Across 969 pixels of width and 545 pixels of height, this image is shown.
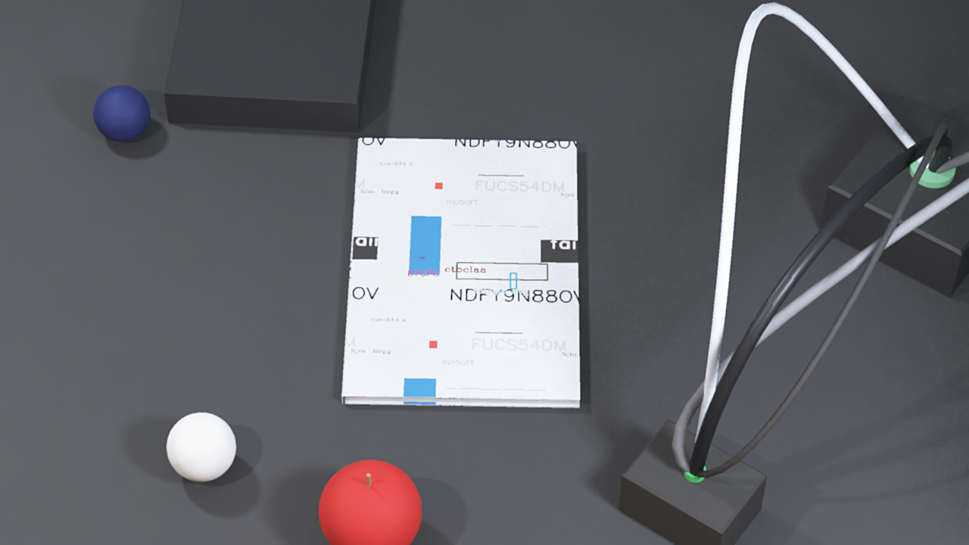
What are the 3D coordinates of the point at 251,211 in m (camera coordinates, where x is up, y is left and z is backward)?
(0.042, 0.160, -1.603)

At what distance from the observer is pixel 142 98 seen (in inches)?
64.00

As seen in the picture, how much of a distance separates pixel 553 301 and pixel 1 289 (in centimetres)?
36.9

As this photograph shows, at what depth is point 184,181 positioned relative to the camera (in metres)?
1.620

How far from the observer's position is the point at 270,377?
1.514 metres

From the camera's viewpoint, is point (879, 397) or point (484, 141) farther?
point (484, 141)

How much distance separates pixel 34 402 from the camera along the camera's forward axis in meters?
1.499

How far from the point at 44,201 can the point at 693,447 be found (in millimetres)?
491

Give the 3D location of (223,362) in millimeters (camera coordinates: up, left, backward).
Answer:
(-59, 170, -1521)

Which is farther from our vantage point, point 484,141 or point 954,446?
point 484,141

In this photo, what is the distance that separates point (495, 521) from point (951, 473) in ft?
0.951

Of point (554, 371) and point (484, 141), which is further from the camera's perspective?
point (484, 141)

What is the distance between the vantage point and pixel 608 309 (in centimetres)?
155.2

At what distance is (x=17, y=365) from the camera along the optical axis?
1.518 metres

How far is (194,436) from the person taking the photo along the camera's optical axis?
143.3 cm

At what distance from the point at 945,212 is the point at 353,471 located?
1.442ft

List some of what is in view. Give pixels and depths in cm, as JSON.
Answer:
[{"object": "ball", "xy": [200, 446], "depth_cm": 143.1}]

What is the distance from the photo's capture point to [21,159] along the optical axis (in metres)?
1.631
